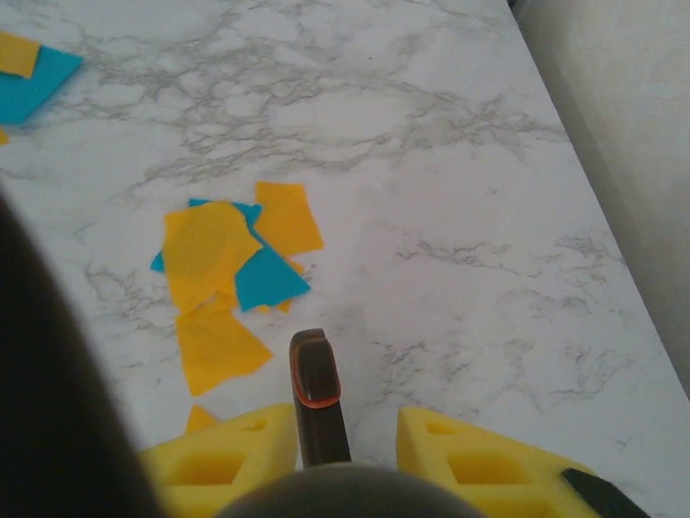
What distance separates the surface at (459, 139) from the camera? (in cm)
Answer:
That's 37.5 cm.
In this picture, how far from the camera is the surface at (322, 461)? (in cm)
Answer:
14.4 cm, roughly.
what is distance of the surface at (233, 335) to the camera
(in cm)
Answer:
Approximately 27.0 cm.
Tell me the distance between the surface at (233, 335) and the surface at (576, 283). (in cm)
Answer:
About 26.8 cm.
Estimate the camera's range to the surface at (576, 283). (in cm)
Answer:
About 33.9 cm.
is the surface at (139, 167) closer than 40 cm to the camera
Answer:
yes
